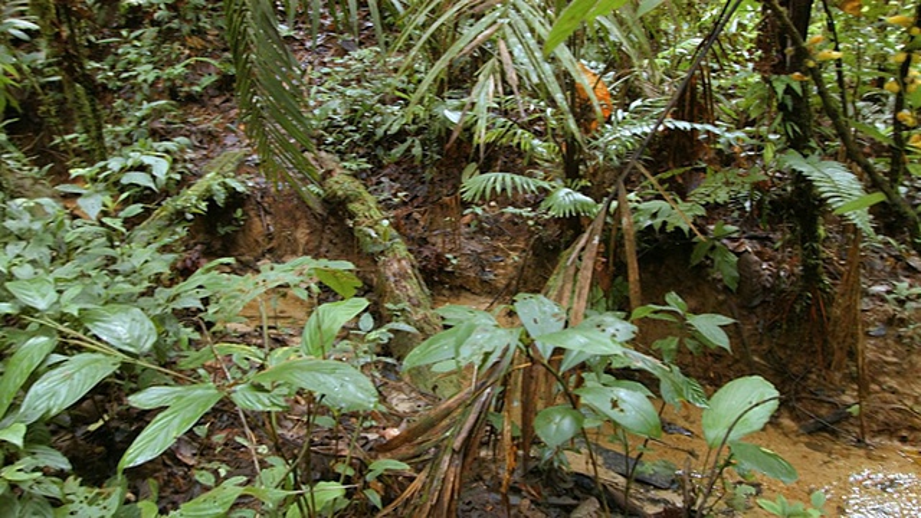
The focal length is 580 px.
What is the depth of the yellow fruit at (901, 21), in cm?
146.2
